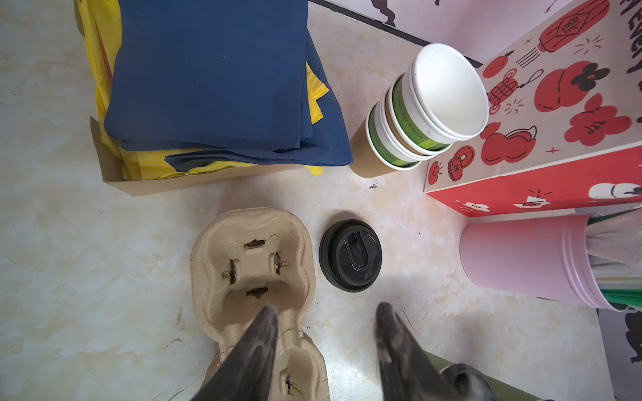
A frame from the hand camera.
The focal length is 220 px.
Q1. If the gripper was sweeping leftward in the camera view to line up with the brown pulp cup carrier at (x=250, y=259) and stopped now, which describes its error, overshot or stopped short?
A1. stopped short

Q2. Is 'go left' good advice for getting the gripper to the brown pulp cup carrier, judging by the camera view?
A2. yes

